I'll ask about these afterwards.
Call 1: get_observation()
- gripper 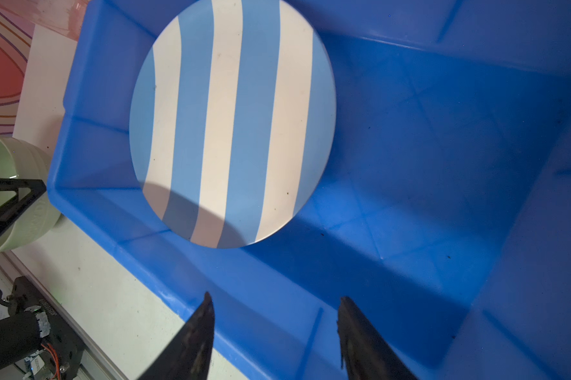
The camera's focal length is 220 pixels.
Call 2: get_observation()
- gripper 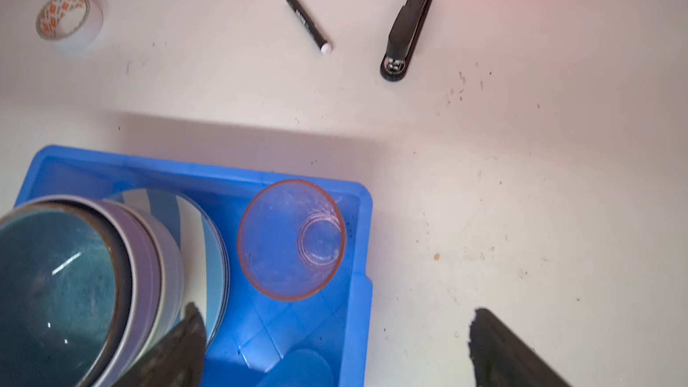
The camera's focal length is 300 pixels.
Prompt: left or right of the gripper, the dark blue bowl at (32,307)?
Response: Pretty sure it's left.

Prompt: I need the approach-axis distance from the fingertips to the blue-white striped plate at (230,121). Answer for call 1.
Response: 0.129 m forward.

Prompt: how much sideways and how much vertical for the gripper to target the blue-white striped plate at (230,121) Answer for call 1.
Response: Slide 0.037 m left and 0.050 m up.

